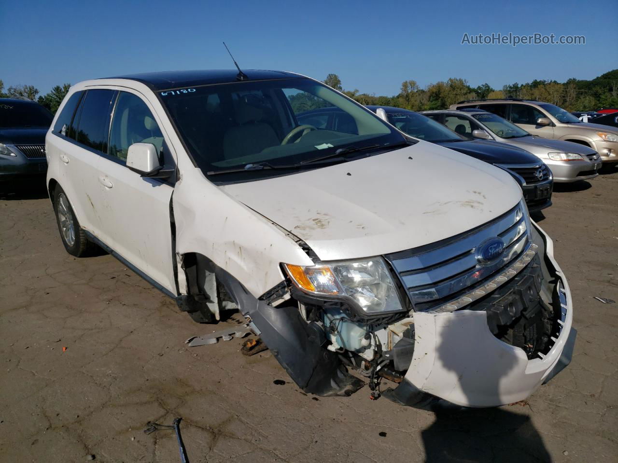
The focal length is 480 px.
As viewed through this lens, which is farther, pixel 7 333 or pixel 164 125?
pixel 7 333

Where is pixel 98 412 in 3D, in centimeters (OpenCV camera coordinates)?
(-123, 105, 282)

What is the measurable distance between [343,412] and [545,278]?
4.71 ft

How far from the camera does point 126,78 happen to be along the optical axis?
391 centimetres

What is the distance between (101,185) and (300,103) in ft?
5.80

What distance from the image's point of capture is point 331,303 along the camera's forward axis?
7.11ft

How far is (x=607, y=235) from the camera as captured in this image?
6.08 m

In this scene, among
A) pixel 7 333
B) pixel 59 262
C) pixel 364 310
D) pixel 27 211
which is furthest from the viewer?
pixel 27 211

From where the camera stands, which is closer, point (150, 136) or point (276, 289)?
point (276, 289)

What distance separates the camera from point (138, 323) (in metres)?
3.91

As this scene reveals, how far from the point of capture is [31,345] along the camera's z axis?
142 inches

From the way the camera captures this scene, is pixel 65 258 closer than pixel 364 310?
No

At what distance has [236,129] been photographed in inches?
131

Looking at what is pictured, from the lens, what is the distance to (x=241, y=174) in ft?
9.49

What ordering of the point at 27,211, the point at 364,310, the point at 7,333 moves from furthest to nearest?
1. the point at 27,211
2. the point at 7,333
3. the point at 364,310

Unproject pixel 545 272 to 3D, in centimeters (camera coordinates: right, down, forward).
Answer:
(143, 25, 292)

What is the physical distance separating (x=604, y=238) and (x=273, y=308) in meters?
5.16

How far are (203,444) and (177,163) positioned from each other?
5.35 feet

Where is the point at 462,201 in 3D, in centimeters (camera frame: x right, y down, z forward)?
(82, -16, 258)

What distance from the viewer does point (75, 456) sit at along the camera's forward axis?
2488 millimetres

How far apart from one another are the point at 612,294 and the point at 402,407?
2520 millimetres

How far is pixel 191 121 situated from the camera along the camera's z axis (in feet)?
10.6

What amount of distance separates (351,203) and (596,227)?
5317 millimetres
